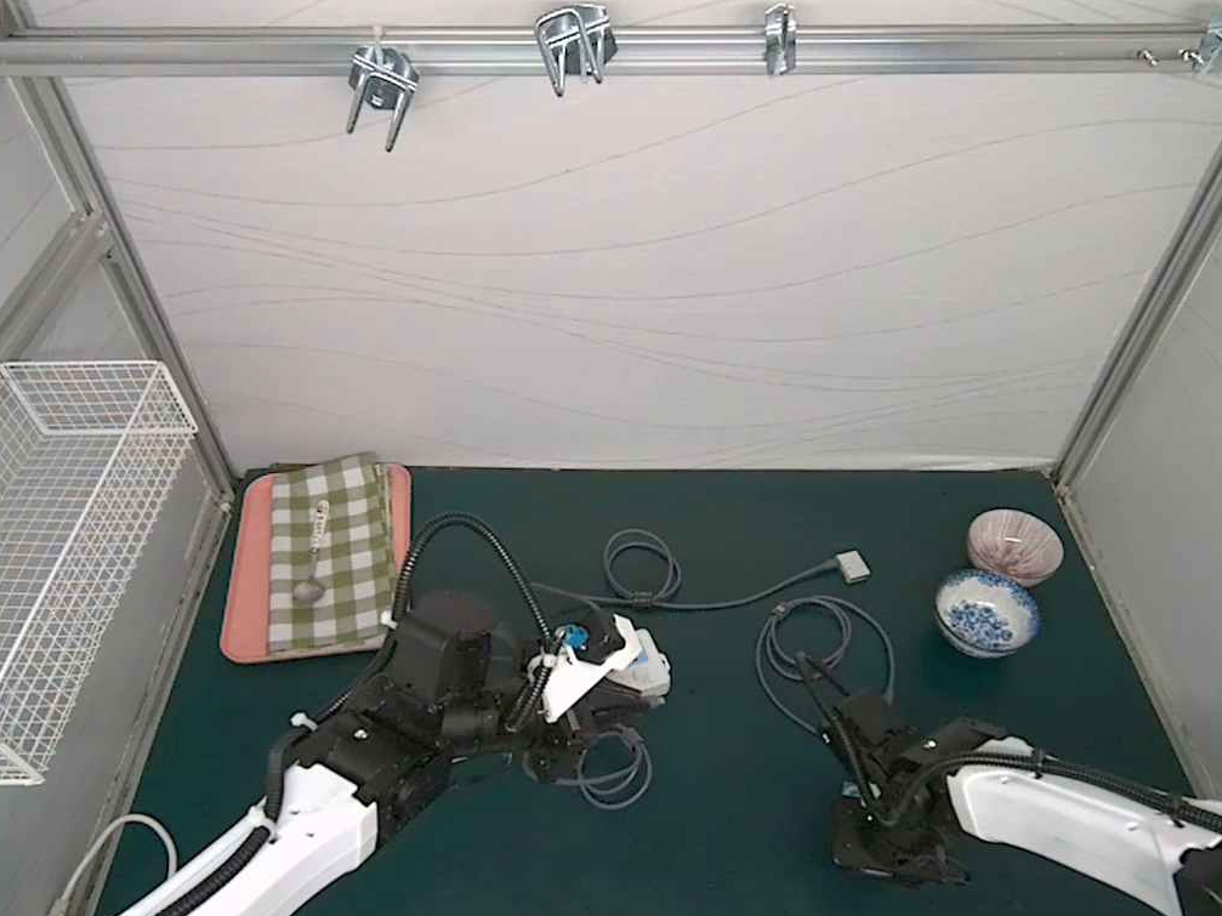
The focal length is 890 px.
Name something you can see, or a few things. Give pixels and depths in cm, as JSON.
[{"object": "grey cable on front charger", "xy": [612, 757], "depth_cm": 95.6}, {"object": "grey cable on teal charger", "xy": [642, 567], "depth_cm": 111.7}, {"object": "silver mp3 player", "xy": [854, 568], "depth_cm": 111.8}, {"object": "green checkered cloth", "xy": [331, 519], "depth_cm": 117.8}, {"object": "metal crossbar", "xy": [0, 39], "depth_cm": 77.8}, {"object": "blue patterned bowl", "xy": [985, 615], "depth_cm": 107.2}]
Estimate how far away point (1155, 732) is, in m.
0.996
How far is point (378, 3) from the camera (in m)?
0.801
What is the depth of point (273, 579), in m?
1.094
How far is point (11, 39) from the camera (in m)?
0.789
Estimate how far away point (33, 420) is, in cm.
81.2
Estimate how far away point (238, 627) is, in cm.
106.2
